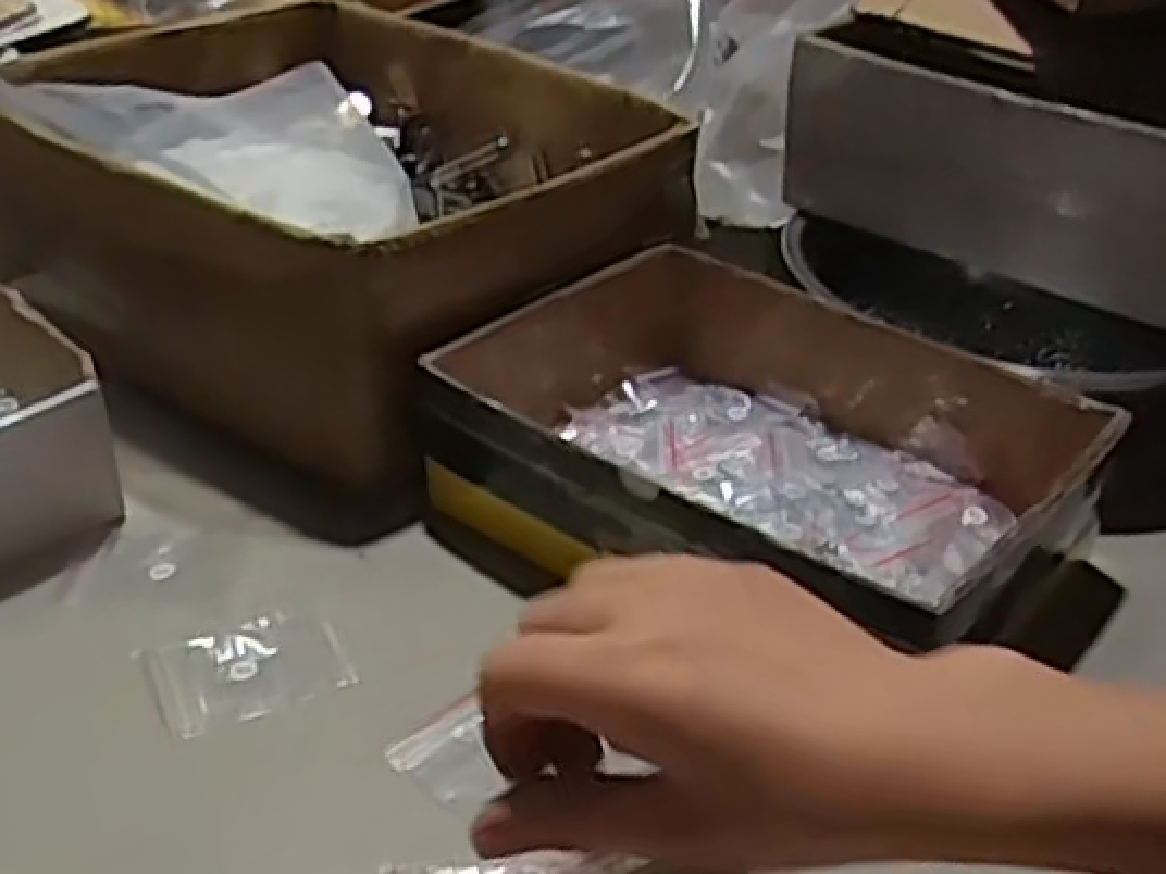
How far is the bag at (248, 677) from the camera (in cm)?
46.1
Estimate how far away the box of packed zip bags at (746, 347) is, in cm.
52.1
